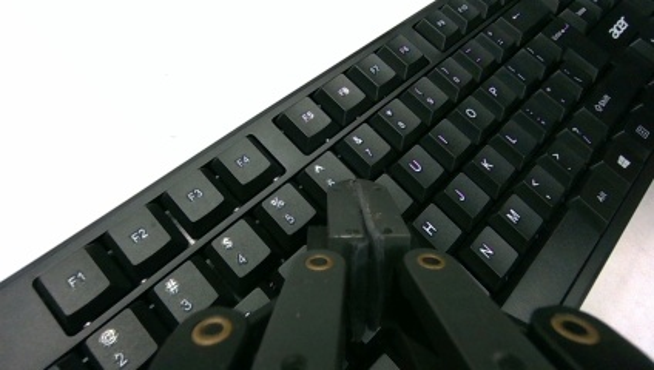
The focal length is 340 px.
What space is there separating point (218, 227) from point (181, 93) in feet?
0.243

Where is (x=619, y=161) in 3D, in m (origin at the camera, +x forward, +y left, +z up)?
(0.140, -0.123, 0.010)

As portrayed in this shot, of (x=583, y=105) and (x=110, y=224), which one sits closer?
(x=110, y=224)

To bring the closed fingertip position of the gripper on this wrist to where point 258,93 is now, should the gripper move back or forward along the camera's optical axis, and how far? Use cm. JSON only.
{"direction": "forward", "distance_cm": 3.8}

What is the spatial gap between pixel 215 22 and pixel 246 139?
0.290 ft

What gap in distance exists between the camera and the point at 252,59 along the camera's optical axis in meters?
0.160

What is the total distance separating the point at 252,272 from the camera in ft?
0.320

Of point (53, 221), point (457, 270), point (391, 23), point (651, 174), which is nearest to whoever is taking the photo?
point (457, 270)

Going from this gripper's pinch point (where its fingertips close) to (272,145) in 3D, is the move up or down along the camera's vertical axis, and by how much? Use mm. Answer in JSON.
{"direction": "up", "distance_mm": 22}

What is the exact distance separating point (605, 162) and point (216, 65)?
0.174 metres

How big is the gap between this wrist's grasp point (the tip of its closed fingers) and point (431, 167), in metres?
0.033

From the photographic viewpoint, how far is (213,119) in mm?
143

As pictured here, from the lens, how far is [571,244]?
0.396ft

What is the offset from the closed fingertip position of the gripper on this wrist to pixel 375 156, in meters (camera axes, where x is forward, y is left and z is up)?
(0.006, -0.008, 0.018)

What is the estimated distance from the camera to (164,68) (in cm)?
15.0

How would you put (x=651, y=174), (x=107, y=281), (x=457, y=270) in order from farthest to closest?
1. (x=651, y=174)
2. (x=107, y=281)
3. (x=457, y=270)

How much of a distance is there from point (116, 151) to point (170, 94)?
33mm

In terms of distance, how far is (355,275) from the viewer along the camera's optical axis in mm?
76

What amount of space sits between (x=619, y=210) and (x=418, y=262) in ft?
0.395

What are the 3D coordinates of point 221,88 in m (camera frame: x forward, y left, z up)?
(0.150, 0.047, 0.043)

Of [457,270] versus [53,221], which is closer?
[457,270]

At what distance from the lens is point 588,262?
0.123 meters

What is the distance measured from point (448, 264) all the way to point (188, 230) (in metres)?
0.074

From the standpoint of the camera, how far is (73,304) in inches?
3.40

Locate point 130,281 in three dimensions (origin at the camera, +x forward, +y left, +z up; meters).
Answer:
(0.095, 0.056, -0.027)

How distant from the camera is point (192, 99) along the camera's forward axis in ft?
0.476
